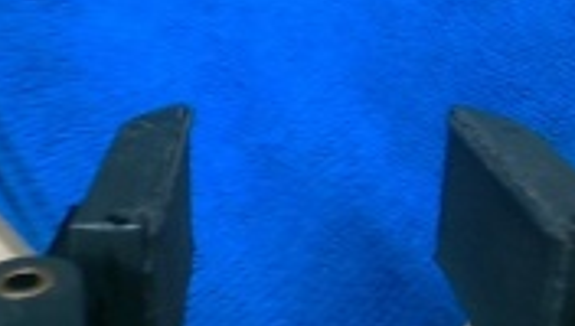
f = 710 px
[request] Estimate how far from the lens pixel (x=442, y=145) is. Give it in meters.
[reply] I'd estimate 0.138 m.
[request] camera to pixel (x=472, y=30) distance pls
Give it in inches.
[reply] I'd say 6.0 in.
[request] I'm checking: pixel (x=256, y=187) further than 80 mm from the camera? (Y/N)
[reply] Y.
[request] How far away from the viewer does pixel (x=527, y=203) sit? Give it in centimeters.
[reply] I'd say 7.5 cm.
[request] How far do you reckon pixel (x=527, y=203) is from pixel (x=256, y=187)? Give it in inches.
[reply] The distance is about 2.8 in.
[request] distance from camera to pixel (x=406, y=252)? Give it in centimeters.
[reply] Depth: 12.2 cm.
